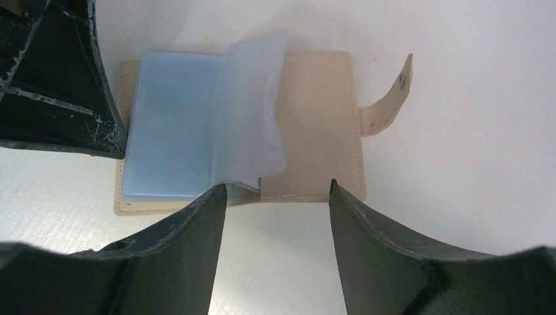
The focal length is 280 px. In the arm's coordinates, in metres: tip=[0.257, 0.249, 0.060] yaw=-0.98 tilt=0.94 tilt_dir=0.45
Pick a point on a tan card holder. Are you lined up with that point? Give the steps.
Tan card holder: pixel (323, 121)
Spot straight below the gripper: (274, 188)
Error right in the image ≈ 0.033 m
Error up in the image ≈ 0.040 m
Image right, in the arm's axes = (cos(yaw), sin(yaw)) = (cos(-0.98), sin(-0.98)) = (0.557, -0.830)
Image up, in the arm's axes = (-sin(yaw), cos(yaw)) = (0.830, 0.557)
Move = error right * image right + error up * image up = 0.033 * (0.557, -0.830) + 0.040 * (0.830, 0.557) = (0.052, -0.005) m
Goal = tip + move = (0.257, 0.249) + (0.052, -0.005) = (0.309, 0.244) m
Length of the move = sqrt(0.052^2 + (-0.005)^2) = 0.052 m
Lined up (within 0.02 m)? 0.052 >= 0.02, so no
